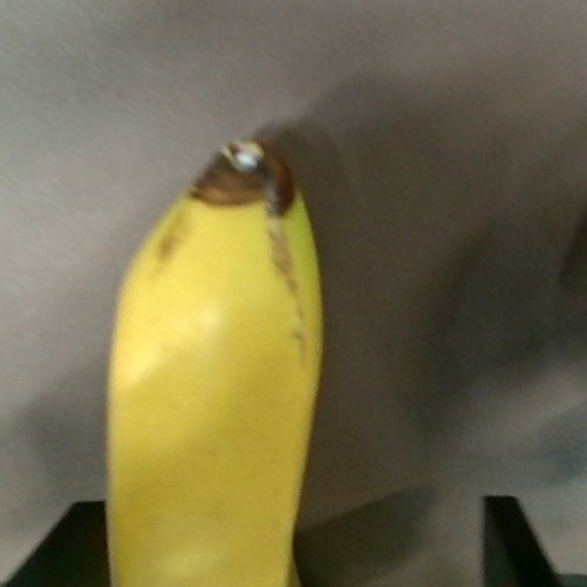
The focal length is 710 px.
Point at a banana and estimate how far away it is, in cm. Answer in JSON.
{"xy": [210, 427], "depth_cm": 10.9}
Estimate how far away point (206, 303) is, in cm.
10.4
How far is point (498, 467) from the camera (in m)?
0.157
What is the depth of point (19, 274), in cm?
13.2
